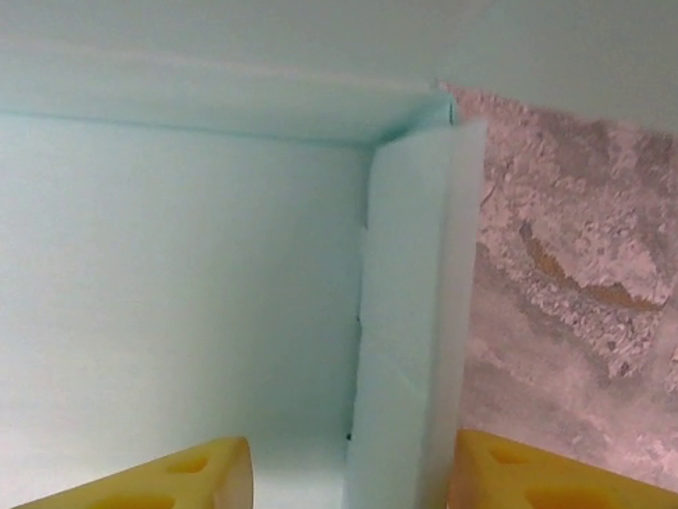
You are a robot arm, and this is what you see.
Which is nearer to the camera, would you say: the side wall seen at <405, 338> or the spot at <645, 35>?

The side wall seen at <405, 338>.

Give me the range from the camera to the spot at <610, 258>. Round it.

Around 12 cm.

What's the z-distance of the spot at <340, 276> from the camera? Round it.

12 cm or so.

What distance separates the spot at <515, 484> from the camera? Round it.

7 cm.

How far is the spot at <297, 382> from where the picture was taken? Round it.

Close to 12 cm.

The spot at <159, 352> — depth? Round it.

Estimated at 11 cm.

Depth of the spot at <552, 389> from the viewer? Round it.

It's roughly 12 cm from the lens.

